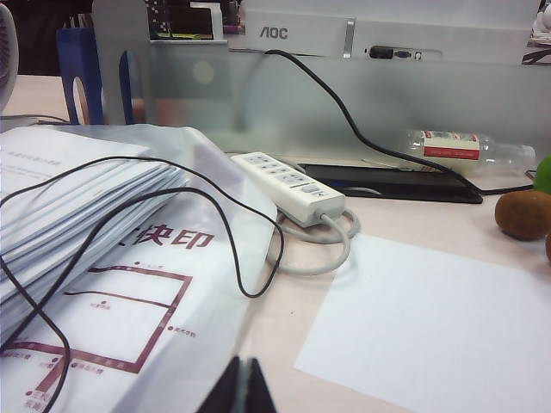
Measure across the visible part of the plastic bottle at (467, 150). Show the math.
Actual size ~ 6.2 cm
Edge pixels: (466, 174), (469, 134)
Apparent size = sqrt((469 - 466)**2 + (174 - 134)**2) = 40 px
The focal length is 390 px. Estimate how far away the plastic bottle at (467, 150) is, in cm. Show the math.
Distance = focal length * actual size / apparent size = 390 * 6.2 / 40 = 60.5 cm
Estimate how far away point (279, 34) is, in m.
0.808
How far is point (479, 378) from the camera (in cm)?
28.7
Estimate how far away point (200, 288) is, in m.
0.324
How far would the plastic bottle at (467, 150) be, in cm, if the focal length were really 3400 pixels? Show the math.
Distance = focal length * actual size / apparent size = 3400 * 6.2 / 40 = 527.0 cm
